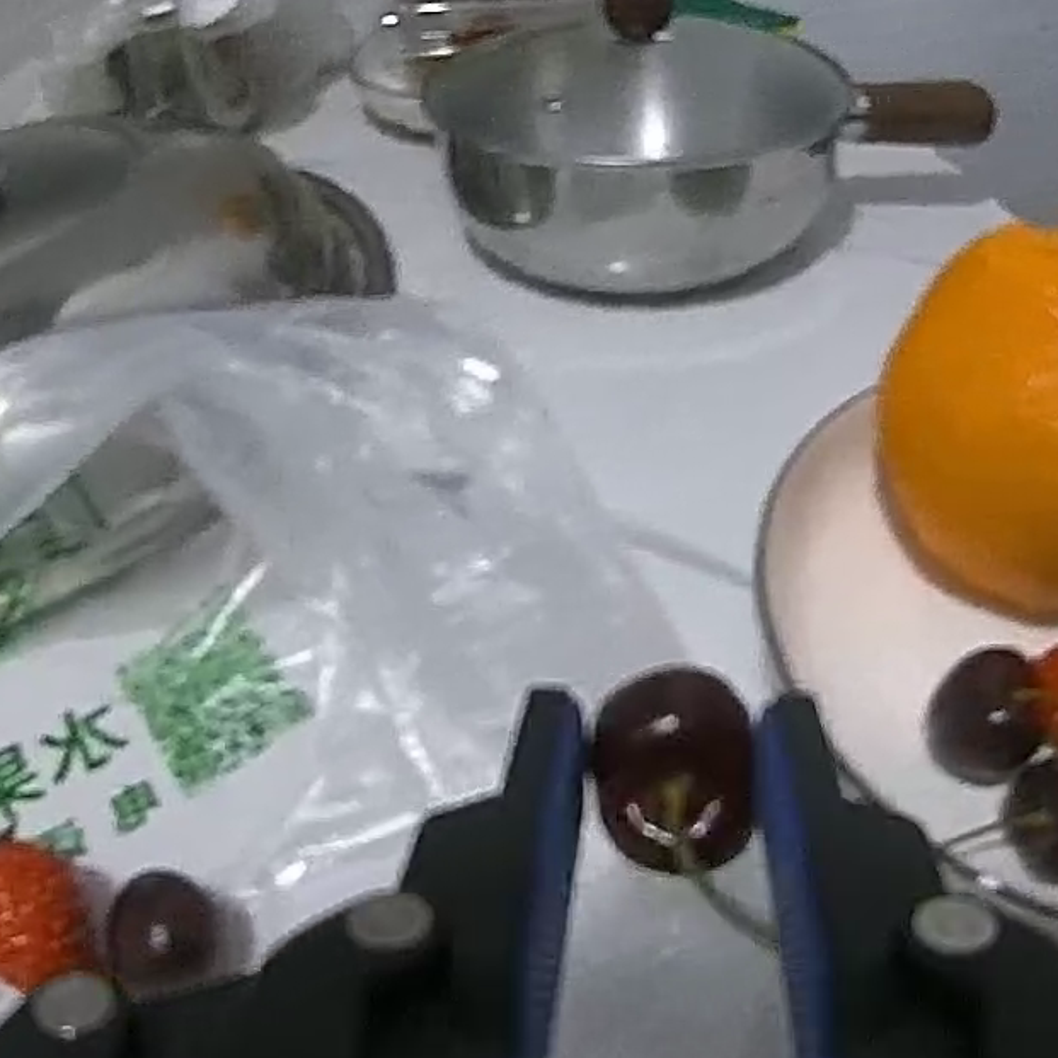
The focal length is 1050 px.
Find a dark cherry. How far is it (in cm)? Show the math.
Location: (672, 786)
Edges: (669, 667), (673, 875)
Apparent size = sqrt((673 - 669)^2 + (875 - 667)^2) = 208 px
Physical size ≈ 2.5 cm
Distance from the camera = focal length * physical size / apparent size = 1050 * 2.5 / 208 = 12.6 cm
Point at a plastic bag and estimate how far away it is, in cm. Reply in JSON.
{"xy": [21, 661], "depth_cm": 24.7}
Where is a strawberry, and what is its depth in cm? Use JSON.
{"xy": [21, 897], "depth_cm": 16.8}
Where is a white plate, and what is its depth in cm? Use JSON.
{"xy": [823, 493], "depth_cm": 26.9}
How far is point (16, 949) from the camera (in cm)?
16.3
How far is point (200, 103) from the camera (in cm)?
48.1
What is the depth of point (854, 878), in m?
0.086
